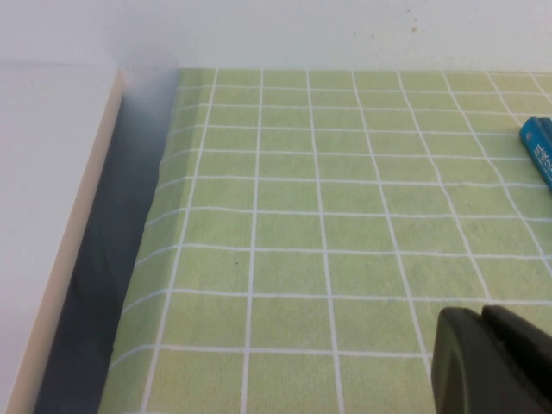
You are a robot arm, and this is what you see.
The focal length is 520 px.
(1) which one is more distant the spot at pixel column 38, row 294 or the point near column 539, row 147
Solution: The point near column 539, row 147.
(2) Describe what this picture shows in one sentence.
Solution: A green tiled surface with pale grid lines fills most of the view, with a pale panel on the left, part of a blue object at the right edge and a dark gripper in the lower right corner.
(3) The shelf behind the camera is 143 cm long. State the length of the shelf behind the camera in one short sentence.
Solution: The shelf behind the camera is 143 cm long.
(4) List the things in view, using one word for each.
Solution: Tiles, gripper, panel
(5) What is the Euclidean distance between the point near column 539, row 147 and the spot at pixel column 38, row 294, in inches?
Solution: Roughly 15.6 inches.
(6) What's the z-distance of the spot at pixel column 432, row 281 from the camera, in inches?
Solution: Roughly 13.8 inches.
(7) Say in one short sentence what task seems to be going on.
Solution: The gripper is over a mostly bare tiled surface, but the task isn't clear from this photo.
